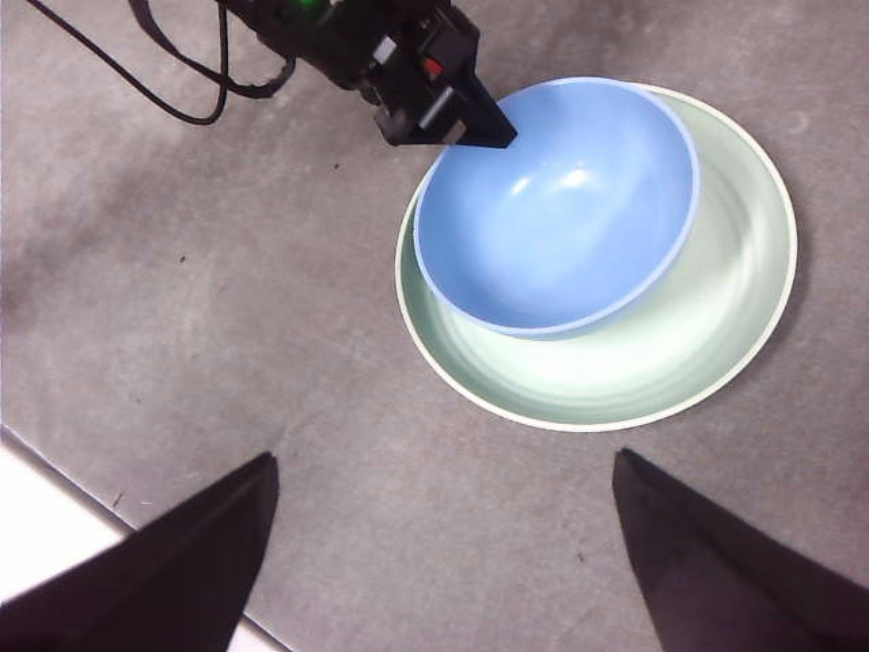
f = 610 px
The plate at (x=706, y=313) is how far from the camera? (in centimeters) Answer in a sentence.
The distance between the lens and the plate is 30.9 centimeters.

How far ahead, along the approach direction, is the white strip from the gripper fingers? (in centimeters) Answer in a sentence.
The white strip lies ahead of the gripper tips, along the gripper axis, by 18.9 centimeters.

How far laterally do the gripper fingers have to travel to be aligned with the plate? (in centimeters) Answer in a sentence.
Relative to the jaws, the side-to-side position of the plate is 13.1 centimeters to the right.

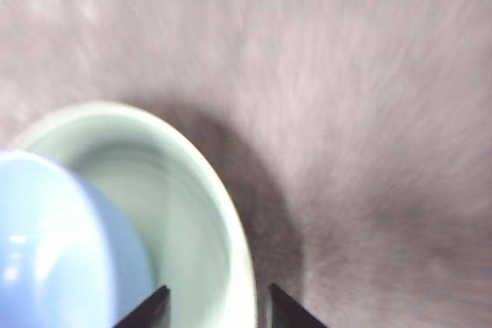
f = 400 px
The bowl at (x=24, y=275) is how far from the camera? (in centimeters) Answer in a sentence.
The distance between the lens and the bowl at (x=24, y=275) is 22.2 centimeters.

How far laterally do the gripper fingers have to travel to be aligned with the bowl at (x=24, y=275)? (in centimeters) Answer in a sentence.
Relative to the jaws, the side-to-side position of the bowl at (x=24, y=275) is 10.7 centimeters to the left.

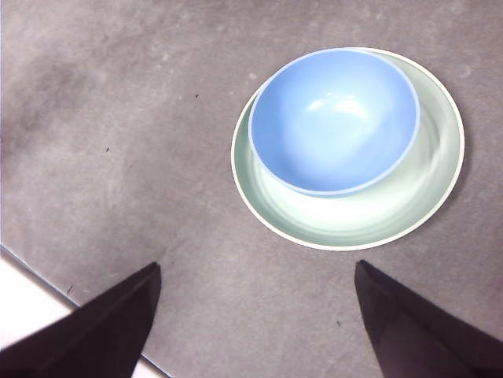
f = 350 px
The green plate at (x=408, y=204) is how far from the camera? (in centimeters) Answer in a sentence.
The distance between the lens and the green plate is 30.1 centimeters.

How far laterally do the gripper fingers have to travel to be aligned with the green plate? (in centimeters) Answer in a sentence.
Relative to the jaws, the side-to-side position of the green plate is 12.7 centimeters to the right.

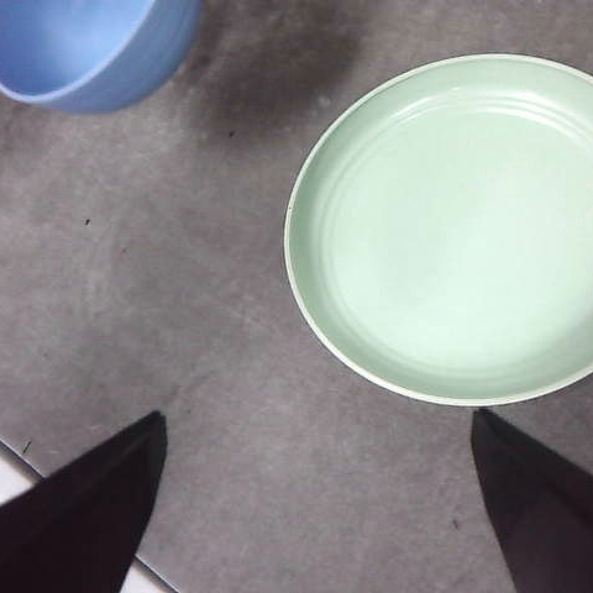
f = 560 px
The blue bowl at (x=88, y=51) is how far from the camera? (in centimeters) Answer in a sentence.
The distance between the lens and the blue bowl is 34.6 centimeters.

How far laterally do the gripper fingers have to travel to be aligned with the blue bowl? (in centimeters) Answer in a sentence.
Relative to the jaws, the side-to-side position of the blue bowl is 14.3 centimeters to the left.

